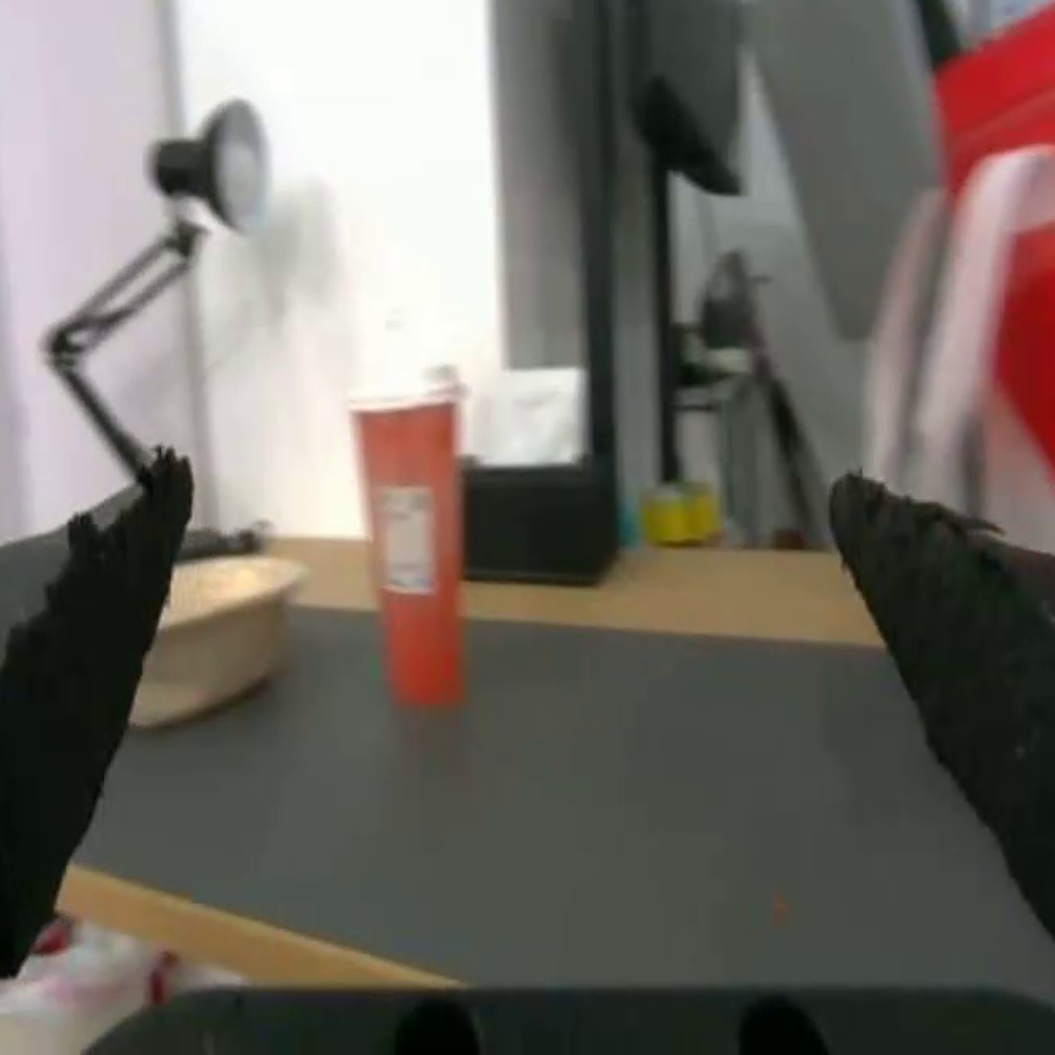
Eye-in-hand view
width across the cup seen at x=406, y=428 (metres): 0.066
the cup seen at x=406, y=428 distance from lens (metres): 0.540
depth at the beige pulp bowl seen at x=221, y=634 (metres): 0.574
